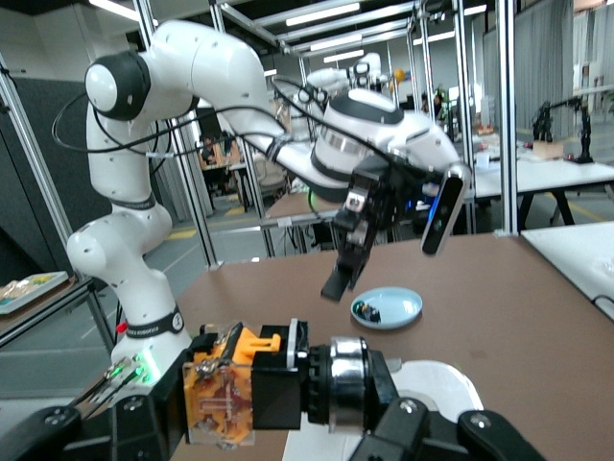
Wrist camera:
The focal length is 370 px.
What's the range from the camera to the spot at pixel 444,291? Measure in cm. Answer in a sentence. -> The estimated depth of the spot at pixel 444,291 from the camera is 101.6 cm.
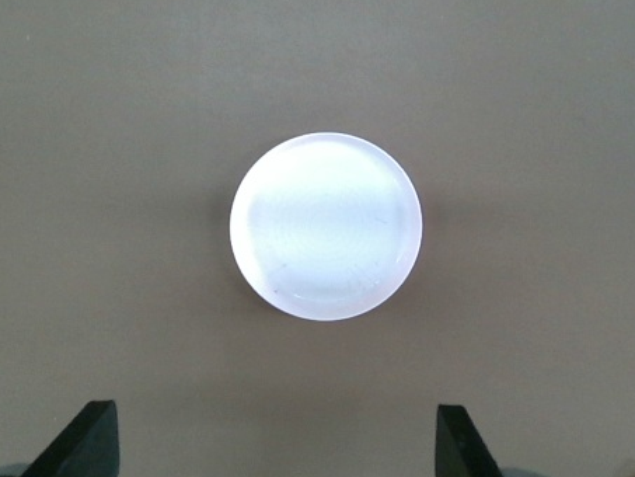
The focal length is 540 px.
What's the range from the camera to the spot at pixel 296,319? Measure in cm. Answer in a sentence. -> The estimated depth of the spot at pixel 296,319 from the camera is 56.1 cm.
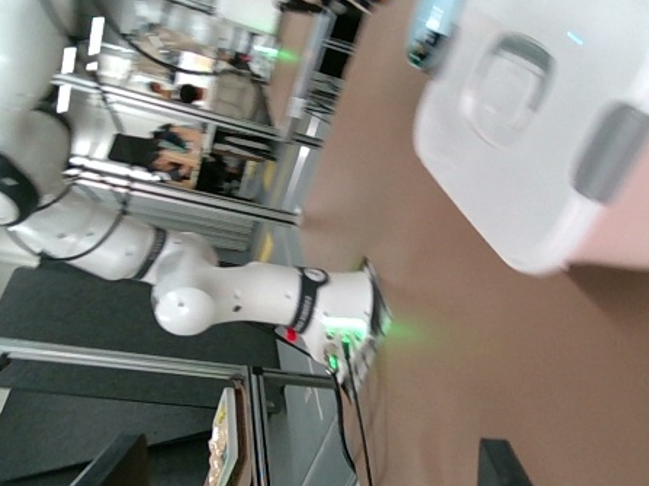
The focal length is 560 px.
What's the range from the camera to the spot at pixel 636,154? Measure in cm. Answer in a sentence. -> The estimated depth of the spot at pixel 636,154 from the camera is 37.5 cm.
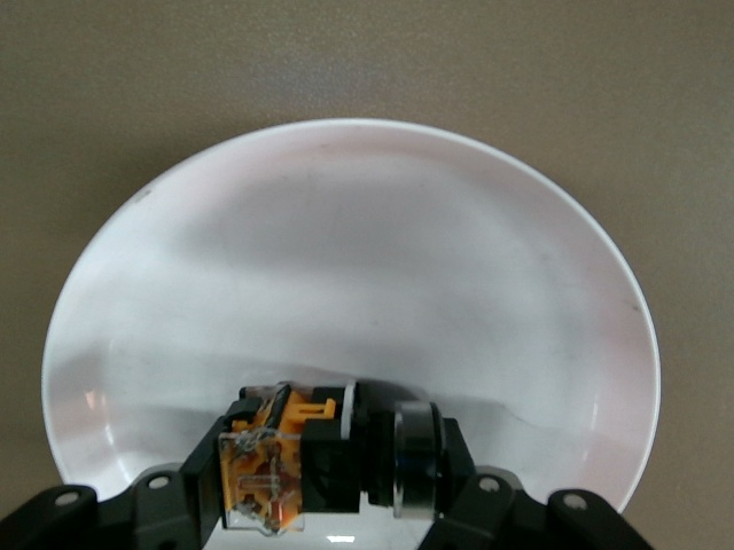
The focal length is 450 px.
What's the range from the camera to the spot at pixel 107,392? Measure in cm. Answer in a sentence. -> The estimated depth of the spot at pixel 107,392 from the camera is 14.1 cm.
